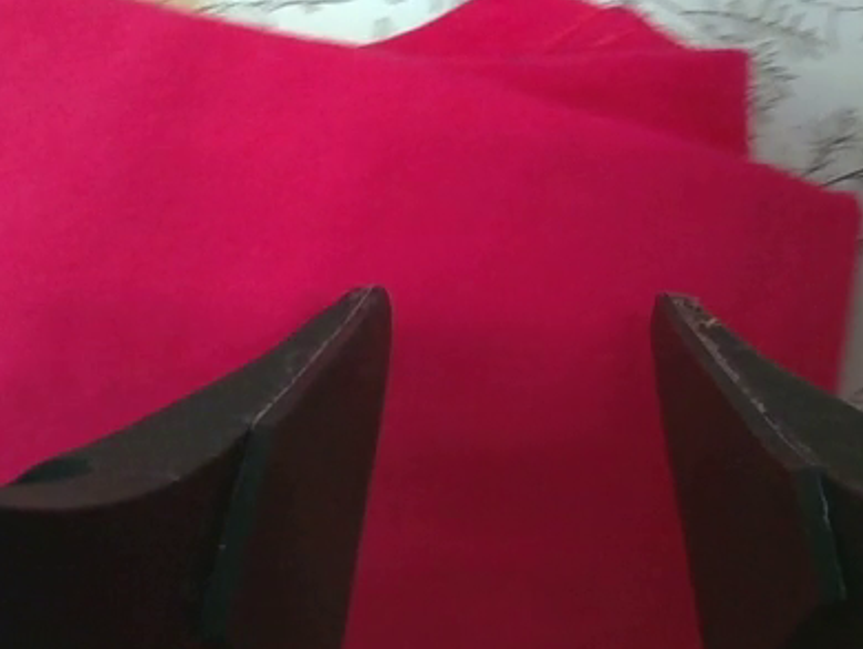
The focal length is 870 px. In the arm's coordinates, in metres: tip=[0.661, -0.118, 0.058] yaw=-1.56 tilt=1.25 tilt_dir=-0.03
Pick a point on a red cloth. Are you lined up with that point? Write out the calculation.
Red cloth: at (105, 193)
Spot straight below the gripper: (512, 329)
Offset right in the picture ≈ -0.076 m
Offset up in the picture ≈ 0.022 m
Picture right, in the arm's axes = (cos(yaw), sin(yaw)) = (cos(-1.56), sin(-1.56)) = (0.011, -1.000)
Picture up, in the arm's axes = (-sin(yaw), cos(yaw)) = (1.000, 0.011)
Move = offset right × picture right + offset up × picture up = -0.076 × (0.011, -1.000) + 0.022 × (1.000, 0.011) = (0.021, 0.076) m
New position = tip + move = (0.661, -0.118) + (0.021, 0.076) = (0.682, -0.042) m
Distance to move = √(0.021² + 0.076²) = 0.079 m
Lined up (within 0.02 m)? 0.079 ≥ 0.02, so no
